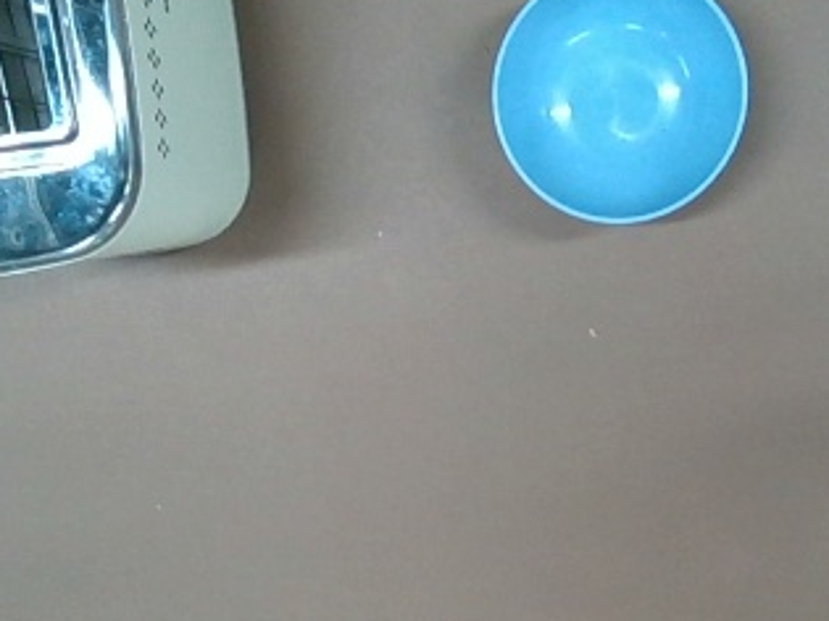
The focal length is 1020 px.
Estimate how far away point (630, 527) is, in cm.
63.8
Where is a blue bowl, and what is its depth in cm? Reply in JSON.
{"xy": [622, 69], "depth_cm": 57.0}
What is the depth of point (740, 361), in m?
0.615
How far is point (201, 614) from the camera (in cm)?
66.2
